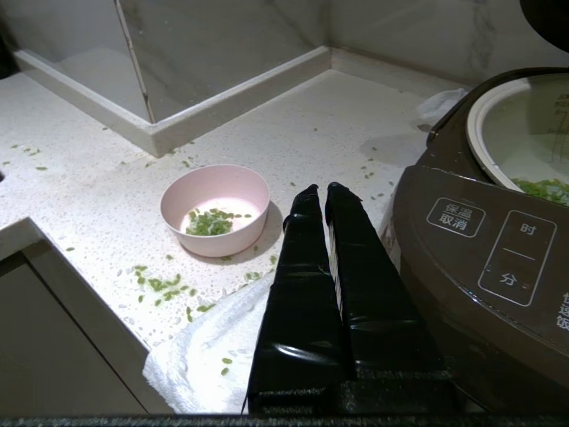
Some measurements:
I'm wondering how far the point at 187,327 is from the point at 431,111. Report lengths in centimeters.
44.2 cm
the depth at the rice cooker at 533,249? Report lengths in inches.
6.1 in
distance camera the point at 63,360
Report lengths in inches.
24.6 in
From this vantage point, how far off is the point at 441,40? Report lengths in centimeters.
60.3 cm
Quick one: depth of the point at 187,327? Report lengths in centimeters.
34.4 cm
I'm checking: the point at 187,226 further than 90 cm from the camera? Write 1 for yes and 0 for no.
0
